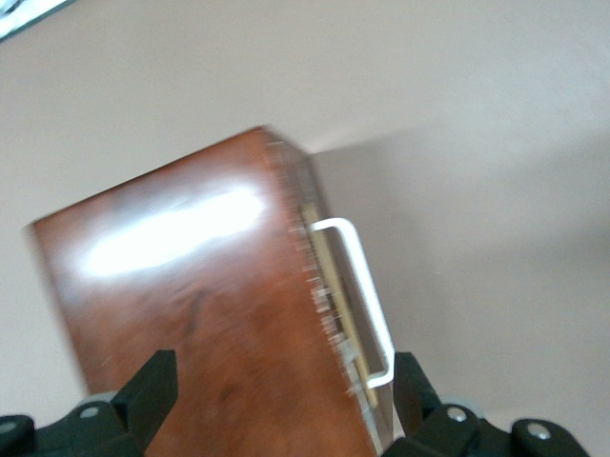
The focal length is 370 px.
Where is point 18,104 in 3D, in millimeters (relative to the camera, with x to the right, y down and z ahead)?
(-474, -210, 600)

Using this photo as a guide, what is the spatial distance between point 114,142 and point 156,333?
1.207 feet

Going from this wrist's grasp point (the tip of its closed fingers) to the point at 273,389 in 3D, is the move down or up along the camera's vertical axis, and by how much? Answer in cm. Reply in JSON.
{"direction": "down", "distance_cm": 7.1}

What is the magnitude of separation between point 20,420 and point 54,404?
0.695 metres

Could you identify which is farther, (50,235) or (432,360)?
(432,360)

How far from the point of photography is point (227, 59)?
51.8 cm

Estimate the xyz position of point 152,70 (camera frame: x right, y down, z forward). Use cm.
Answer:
(-23.0, -24.0, 54.4)

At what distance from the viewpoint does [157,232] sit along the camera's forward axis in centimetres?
32.3

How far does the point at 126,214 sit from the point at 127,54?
35.3 centimetres

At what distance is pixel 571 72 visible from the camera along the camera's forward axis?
43.0 centimetres

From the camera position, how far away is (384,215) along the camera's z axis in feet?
1.610

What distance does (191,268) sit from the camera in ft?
1.045

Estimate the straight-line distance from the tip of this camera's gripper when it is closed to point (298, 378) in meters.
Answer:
0.155

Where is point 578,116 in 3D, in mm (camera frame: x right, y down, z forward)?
(319, -137, 432)

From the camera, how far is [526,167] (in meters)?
0.449

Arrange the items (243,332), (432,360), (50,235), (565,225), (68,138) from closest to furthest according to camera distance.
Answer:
(243,332)
(50,235)
(565,225)
(432,360)
(68,138)

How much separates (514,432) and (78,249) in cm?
36.6

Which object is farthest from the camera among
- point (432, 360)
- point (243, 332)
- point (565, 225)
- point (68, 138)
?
point (68, 138)

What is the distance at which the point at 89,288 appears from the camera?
344 mm

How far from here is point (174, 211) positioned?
317 mm

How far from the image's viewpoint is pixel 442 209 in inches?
18.69

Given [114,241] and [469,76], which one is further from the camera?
[469,76]

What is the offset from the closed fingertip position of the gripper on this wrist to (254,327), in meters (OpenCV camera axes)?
(-0.035, 0.017, 0.147)

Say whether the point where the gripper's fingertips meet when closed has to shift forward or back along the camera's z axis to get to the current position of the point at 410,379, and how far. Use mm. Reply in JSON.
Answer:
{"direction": "back", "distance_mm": 37}

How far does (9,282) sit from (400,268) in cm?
66.3

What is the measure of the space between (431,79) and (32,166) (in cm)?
63.2

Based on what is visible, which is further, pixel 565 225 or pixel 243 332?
pixel 565 225
